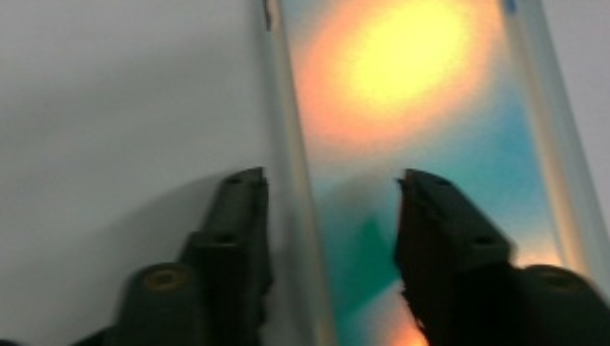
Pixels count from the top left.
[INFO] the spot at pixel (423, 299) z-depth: 3.2 in
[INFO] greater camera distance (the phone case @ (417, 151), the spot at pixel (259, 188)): The phone case @ (417, 151)
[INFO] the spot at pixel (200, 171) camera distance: 4.4 in
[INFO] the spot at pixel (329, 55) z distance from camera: 4.9 in
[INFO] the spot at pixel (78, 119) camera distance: 4.4 in
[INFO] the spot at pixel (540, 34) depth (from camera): 5.3 in
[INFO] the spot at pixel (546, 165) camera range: 4.9 in
